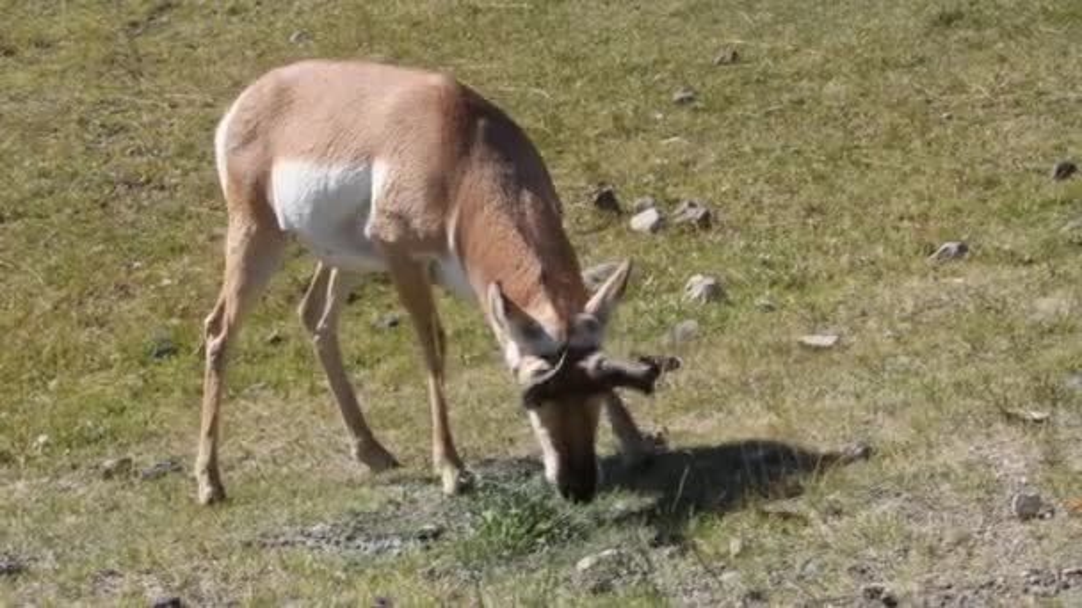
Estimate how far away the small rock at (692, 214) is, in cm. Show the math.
Edge pixels: (673, 211), (713, 222)
Physical size ≈ 28.9 cm
Size in the image = sqrt((713 - 673)^2 + (222 - 211)^2) = 41 px
Focal length ≈ 2100 px
Depth = focal length * physical size / size in the image = 2100 * 28.9 / 41 = 1480.2 cm
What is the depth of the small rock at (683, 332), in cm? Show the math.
Edge pixels: (667, 338), (699, 324)
Physical size ≈ 20.8 cm
Size in the image = sqrt((699 - 667)^2 + (338 - 324)^2) = 35 px
Depth = focal length * physical size / size in the image = 2100 * 20.8 / 35 = 1248.0 cm
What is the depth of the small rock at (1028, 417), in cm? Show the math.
Edge pixels: (1001, 413), (1050, 417)
Physical size ≈ 21.8 cm
Size in the image = sqrt((1050 - 1001)^2 + (417 - 413)^2) = 49 px
Depth = focal length * physical size / size in the image = 2100 * 21.8 / 49 = 934.3 cm
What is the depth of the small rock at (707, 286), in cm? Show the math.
Edge pixels: (682, 292), (725, 292)
Physical size ≈ 27.4 cm
Size in the image = 725 - 682 = 43 px
Depth = focal length * physical size / size in the image = 2100 * 27.4 / 43 = 1338.1 cm
